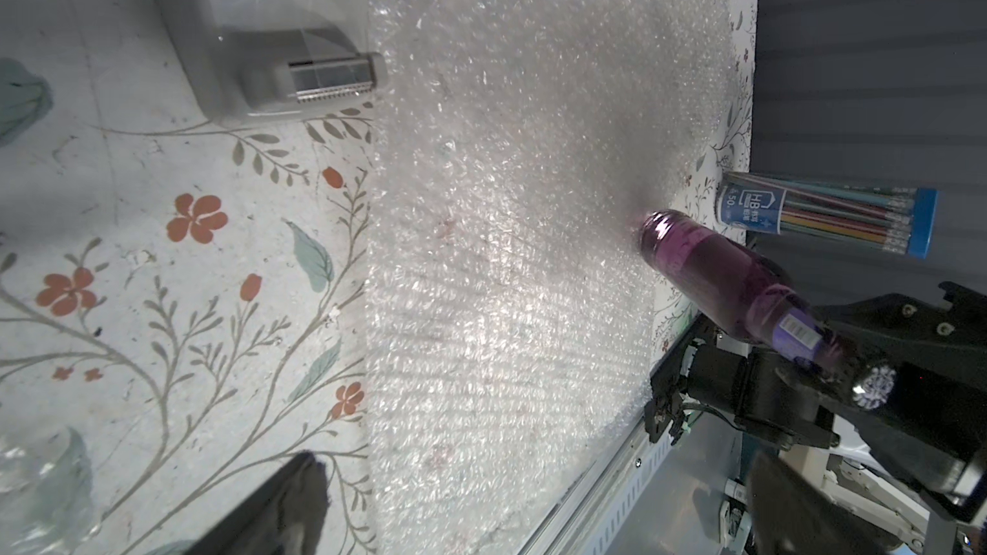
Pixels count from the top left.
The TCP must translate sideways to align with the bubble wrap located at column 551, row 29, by 1.2 cm right.
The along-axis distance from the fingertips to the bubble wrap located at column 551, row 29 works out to 22.8 cm.
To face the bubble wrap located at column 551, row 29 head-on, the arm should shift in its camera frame up.
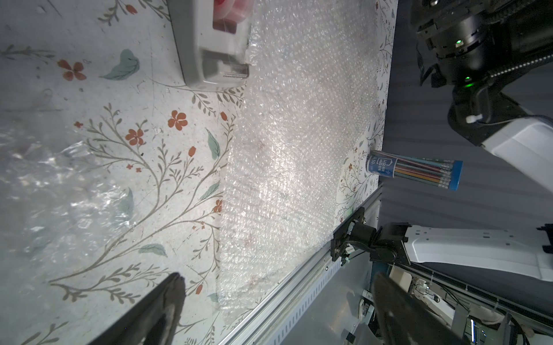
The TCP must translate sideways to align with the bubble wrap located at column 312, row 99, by 5.9 cm right.
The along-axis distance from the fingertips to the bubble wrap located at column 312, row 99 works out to 27.4 cm.
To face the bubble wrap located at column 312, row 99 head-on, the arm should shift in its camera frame up.
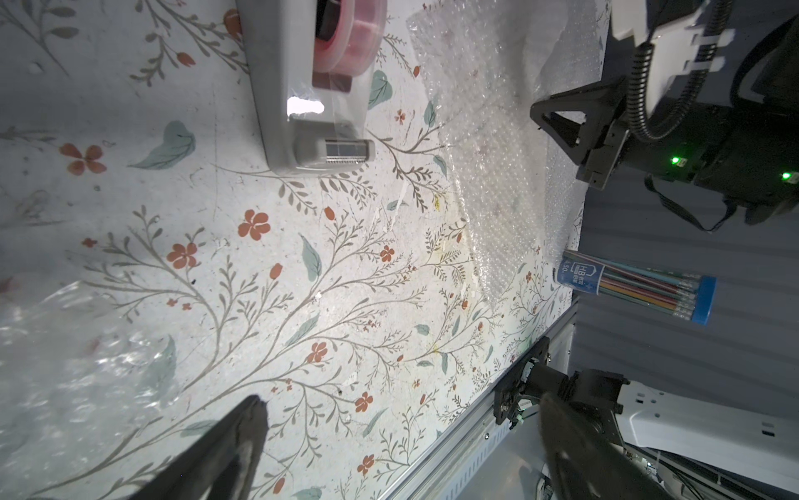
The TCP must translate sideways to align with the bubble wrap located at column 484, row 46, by 8.3 cm right.
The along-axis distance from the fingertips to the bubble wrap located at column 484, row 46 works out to 26.6 cm.
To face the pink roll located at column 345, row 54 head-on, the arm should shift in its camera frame up.
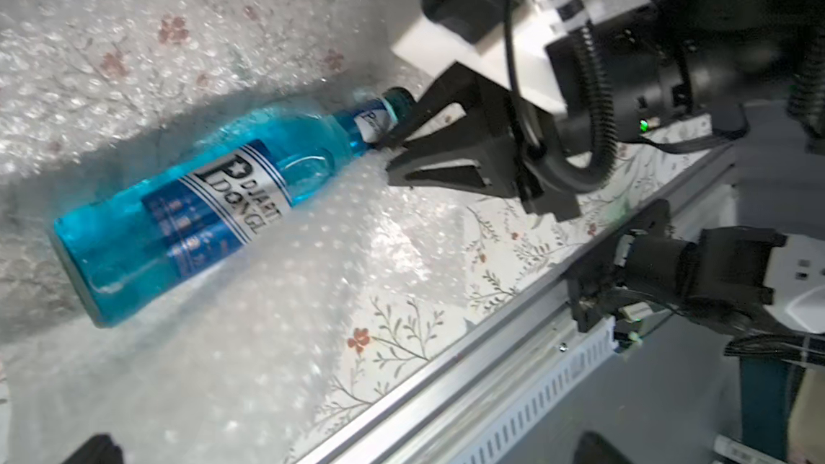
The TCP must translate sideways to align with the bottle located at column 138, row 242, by 8.8 cm left.
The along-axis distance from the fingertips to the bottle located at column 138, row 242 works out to 11.5 cm.
